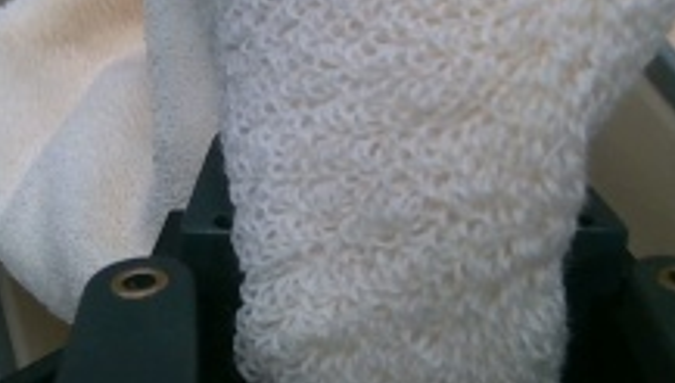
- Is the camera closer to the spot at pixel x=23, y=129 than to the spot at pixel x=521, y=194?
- No.
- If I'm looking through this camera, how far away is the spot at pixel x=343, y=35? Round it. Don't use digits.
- Eight centimetres.
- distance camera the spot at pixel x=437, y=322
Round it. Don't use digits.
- Seven centimetres.
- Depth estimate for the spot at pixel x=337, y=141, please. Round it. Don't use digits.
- Eight centimetres.
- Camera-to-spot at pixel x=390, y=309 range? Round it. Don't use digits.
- Seven centimetres.
